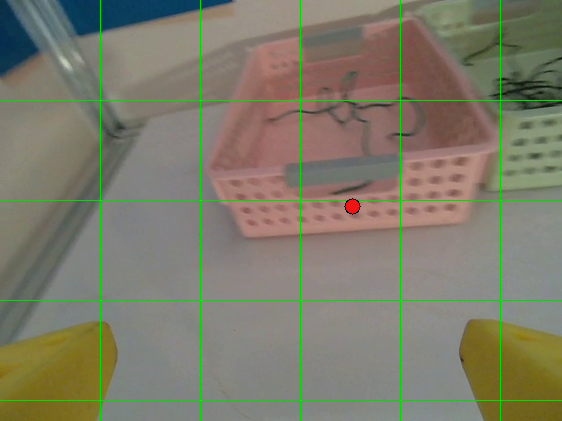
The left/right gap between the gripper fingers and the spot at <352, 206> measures 5.2 centimetres to the right.
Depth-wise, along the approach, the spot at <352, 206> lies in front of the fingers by 17.6 centimetres.
